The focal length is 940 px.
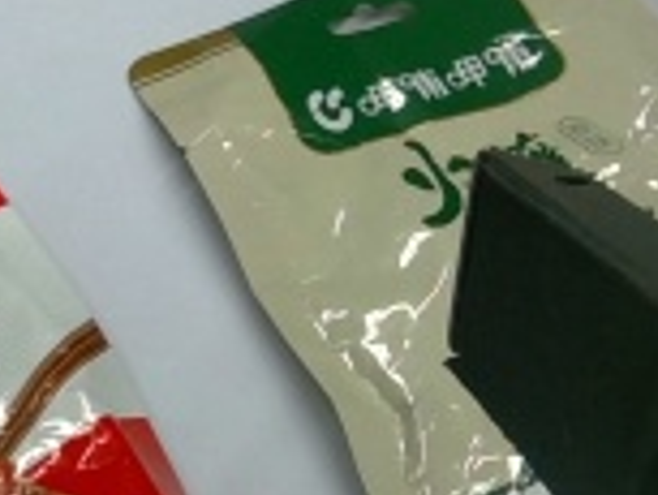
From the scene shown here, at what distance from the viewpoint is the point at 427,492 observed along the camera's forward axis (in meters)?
0.181

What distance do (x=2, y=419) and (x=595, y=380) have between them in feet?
0.356

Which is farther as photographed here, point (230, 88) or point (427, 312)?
point (230, 88)

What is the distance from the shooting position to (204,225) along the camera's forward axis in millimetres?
206

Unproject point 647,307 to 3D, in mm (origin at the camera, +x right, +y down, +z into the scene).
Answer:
(25, 5, 84)

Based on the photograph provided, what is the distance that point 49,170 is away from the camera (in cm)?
20.6

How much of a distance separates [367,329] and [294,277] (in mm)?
19

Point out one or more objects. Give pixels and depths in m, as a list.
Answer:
- cream packet (363,238): 0.212 m

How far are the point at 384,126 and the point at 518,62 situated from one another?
0.136 feet

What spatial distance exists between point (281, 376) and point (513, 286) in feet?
0.307

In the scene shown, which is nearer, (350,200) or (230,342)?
(230,342)

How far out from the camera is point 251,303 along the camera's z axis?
0.197m

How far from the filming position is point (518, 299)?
10.2 centimetres

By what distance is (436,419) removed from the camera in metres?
0.190

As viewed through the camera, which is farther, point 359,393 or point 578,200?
point 359,393

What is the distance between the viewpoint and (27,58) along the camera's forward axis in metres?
0.224

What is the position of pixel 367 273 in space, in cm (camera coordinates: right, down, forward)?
(0.7, 0.6, 20.7)

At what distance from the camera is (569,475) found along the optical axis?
9.4cm
